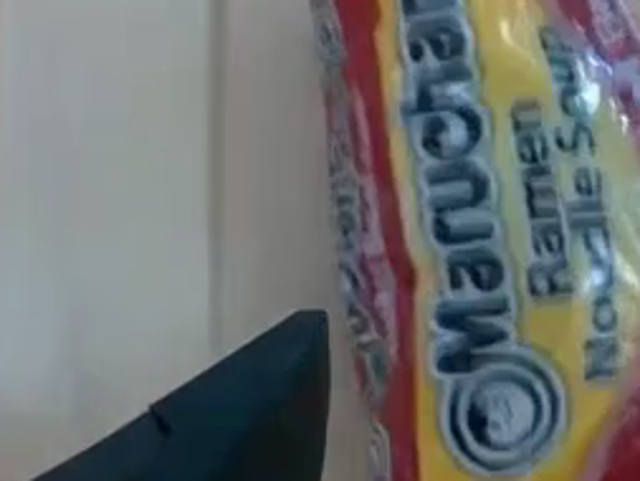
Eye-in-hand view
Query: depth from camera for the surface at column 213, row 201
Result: 17.8 cm
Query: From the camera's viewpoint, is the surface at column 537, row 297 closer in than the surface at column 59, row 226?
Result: yes
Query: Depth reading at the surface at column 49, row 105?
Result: 17.6 cm
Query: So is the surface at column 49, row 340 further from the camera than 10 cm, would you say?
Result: yes
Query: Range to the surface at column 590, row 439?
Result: 14.6 cm
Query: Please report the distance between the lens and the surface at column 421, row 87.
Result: 15.4 cm
